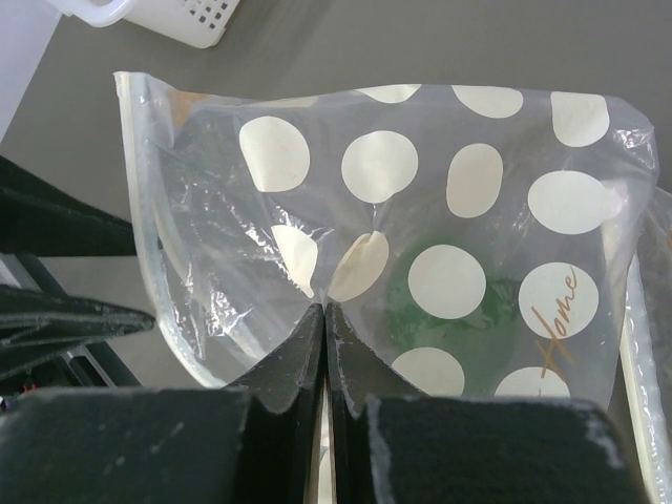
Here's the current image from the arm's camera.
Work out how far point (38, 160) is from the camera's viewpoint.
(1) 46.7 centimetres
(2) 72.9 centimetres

1

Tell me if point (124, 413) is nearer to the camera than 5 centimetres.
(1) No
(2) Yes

2

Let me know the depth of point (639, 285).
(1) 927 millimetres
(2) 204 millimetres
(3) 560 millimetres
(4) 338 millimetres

2

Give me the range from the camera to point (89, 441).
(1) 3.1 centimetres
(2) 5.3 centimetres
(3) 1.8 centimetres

1

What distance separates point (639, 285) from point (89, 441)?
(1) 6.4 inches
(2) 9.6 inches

2

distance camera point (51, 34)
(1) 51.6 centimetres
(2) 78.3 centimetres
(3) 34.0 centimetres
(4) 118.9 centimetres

1

